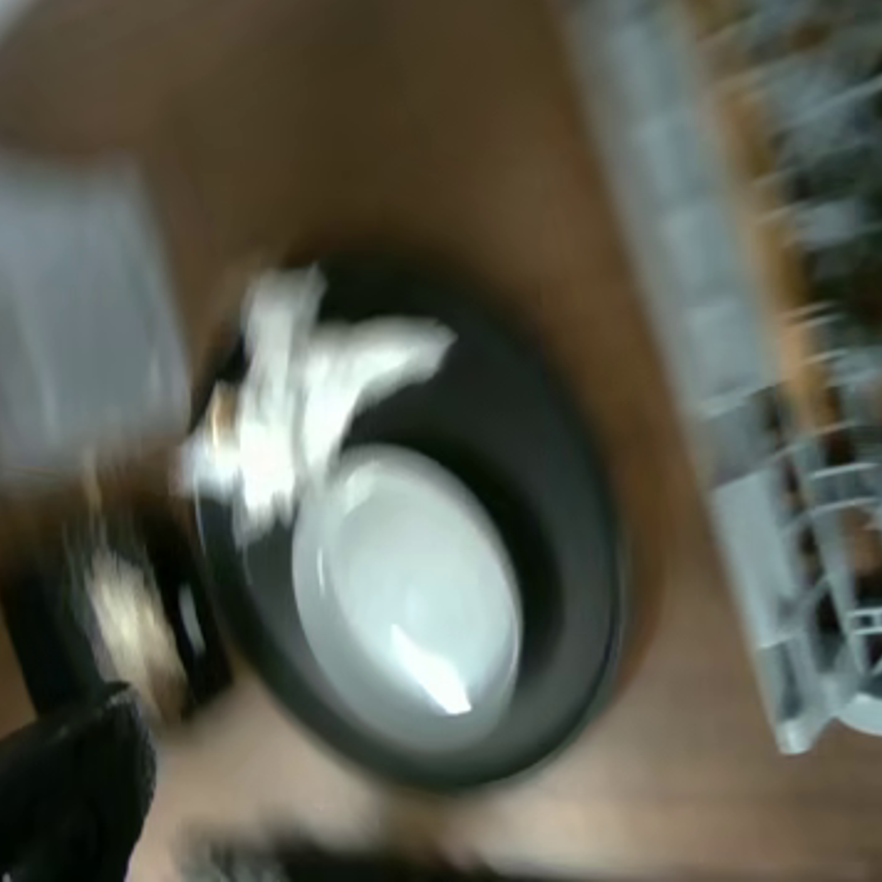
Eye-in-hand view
**In this picture, the round black tray @ x=491, y=419 is left of the gripper or right?**
left

**Forward gap along the gripper's pointing direction between gripper tips and the round black tray @ x=491, y=419 in cm? Leave out the unit.**
36.4

